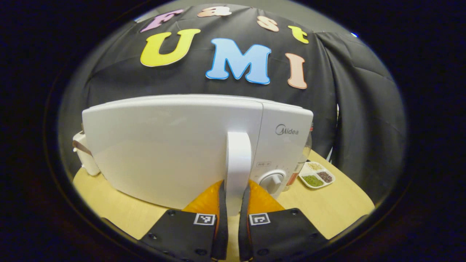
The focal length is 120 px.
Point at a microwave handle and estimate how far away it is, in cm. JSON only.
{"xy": [239, 163], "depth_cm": 10.2}
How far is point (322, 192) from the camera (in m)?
0.250
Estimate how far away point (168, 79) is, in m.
0.490
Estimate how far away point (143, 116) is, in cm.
10.2
